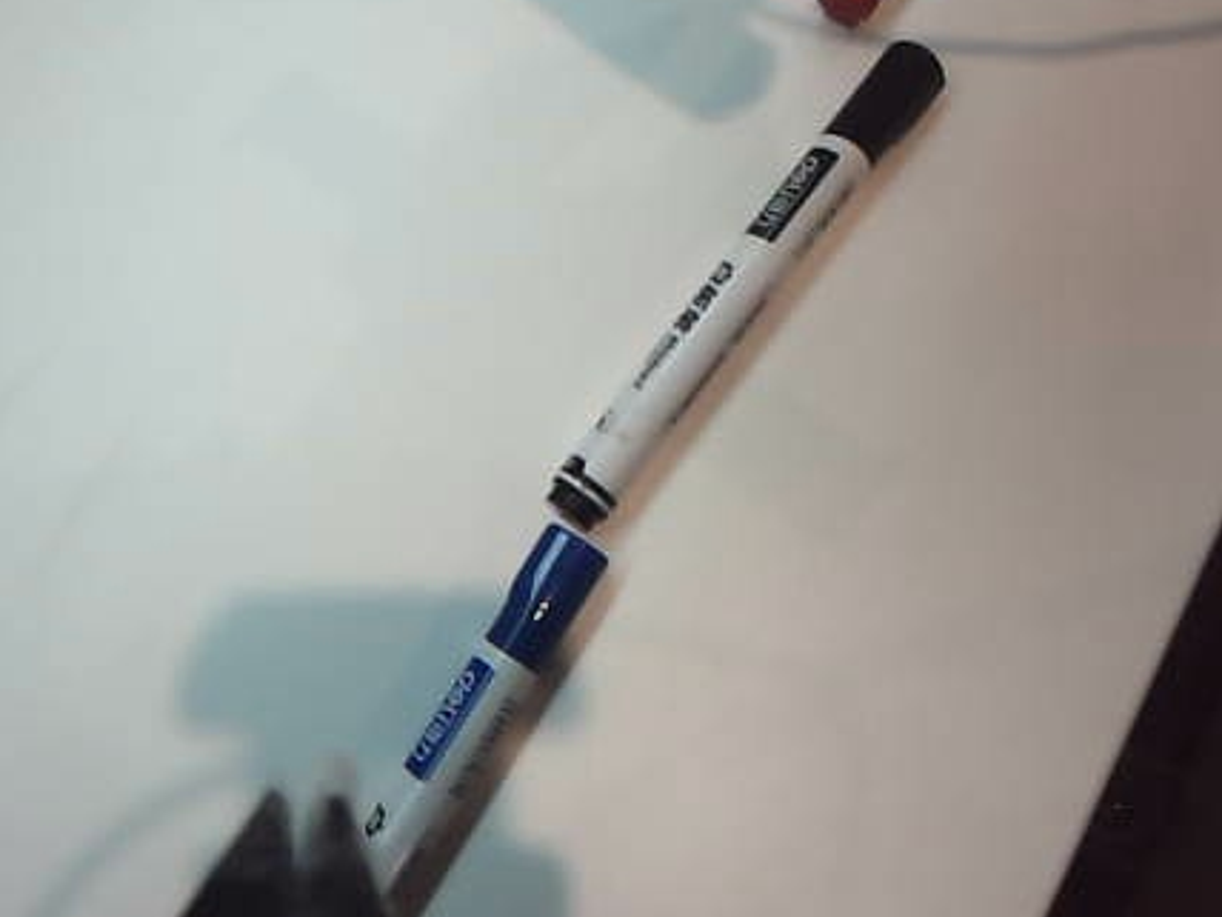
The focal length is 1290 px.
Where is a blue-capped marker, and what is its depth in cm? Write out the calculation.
Location: (443, 772)
Edges: (446, 691), (509, 730)
Size in pixels = sqrt((509 - 446)^2 + (730 - 691)^2) = 74 px
True size: about 1.7 cm
Distance from the camera = focal length * true size / size in pixels = 1290 * 1.7 / 74 = 29.6 cm
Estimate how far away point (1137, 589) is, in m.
0.290
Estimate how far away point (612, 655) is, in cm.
30.0
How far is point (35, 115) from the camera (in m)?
0.364
